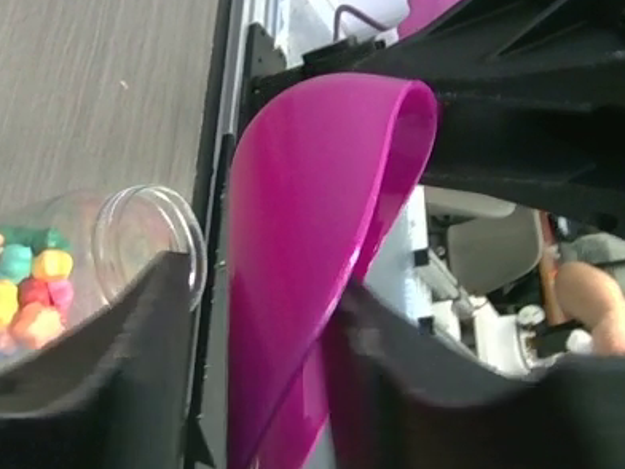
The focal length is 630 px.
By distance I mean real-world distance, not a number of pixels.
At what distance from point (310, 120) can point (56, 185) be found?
29.6 cm

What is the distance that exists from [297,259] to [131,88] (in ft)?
1.305

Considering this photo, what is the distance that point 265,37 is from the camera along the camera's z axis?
0.679m

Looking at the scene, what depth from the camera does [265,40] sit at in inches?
26.69

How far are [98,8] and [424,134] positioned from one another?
14.47 inches

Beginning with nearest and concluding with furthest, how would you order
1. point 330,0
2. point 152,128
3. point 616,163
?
1. point 616,163
2. point 152,128
3. point 330,0

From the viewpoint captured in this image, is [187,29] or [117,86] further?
[187,29]

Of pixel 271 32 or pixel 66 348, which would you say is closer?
pixel 66 348

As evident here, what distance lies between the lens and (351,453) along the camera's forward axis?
98mm

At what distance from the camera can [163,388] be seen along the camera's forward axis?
10.9 centimetres

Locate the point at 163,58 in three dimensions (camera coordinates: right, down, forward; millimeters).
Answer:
(-127, -150, 515)

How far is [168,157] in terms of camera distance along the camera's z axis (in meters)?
0.499

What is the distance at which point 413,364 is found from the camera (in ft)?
0.270

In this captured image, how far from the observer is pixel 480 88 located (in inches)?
7.01

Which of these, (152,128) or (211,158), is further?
(211,158)

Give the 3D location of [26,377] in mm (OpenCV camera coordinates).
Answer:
(-34, 17, 74)

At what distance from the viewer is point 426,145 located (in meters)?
0.174

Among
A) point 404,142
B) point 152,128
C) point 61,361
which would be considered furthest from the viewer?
point 152,128

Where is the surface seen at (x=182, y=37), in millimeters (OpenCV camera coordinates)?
(-117, -178, 547)

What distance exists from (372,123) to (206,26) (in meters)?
0.500

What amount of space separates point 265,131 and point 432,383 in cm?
8.7

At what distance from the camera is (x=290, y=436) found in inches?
5.18

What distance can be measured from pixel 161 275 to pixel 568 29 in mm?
146
